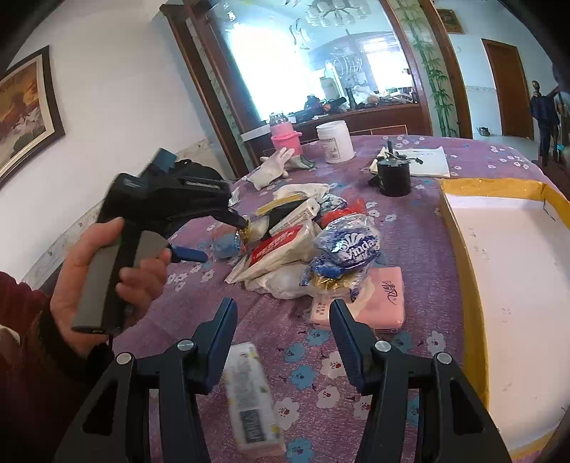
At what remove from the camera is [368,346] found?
0.074m

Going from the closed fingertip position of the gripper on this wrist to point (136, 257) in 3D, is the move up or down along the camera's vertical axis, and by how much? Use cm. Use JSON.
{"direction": "up", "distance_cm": 2.7}

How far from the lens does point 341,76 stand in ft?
3.364

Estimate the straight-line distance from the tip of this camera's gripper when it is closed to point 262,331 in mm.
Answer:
89

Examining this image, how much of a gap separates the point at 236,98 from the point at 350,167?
1.379 m

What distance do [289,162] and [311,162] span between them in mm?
61

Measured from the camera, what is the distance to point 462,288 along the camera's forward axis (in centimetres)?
13.9

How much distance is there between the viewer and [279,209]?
1.049ft

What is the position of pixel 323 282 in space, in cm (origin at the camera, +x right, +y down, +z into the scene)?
(3.4, 2.9, 17.0)

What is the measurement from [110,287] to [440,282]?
284 millimetres

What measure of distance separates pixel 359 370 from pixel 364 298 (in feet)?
0.358

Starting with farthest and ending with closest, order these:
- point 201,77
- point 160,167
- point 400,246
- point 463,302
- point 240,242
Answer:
point 201,77
point 240,242
point 400,246
point 160,167
point 463,302

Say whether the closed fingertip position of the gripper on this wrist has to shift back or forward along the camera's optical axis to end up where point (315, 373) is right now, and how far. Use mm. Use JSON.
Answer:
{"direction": "forward", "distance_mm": 21}

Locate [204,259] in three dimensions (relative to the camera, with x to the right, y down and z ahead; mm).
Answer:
(-116, 21, 319)

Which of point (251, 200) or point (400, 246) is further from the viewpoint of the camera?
point (251, 200)

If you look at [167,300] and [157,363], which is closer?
[157,363]

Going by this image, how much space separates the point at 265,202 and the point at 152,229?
325 mm

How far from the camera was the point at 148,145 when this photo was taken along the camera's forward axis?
132.7cm

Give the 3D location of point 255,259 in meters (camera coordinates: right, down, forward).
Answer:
(-0.031, 0.017, 0.264)

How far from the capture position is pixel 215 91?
1427 millimetres

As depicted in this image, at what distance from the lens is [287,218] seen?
28.2 cm

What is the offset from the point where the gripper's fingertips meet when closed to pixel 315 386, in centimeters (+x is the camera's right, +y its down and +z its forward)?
(2.5, 7.0, 1.1)

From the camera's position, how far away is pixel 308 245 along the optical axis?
228 millimetres

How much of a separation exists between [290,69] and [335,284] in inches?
65.01

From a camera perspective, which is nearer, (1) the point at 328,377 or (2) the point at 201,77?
(1) the point at 328,377

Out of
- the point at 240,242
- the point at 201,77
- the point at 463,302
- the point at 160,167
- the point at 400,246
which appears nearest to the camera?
the point at 463,302

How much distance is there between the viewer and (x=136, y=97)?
3.749ft
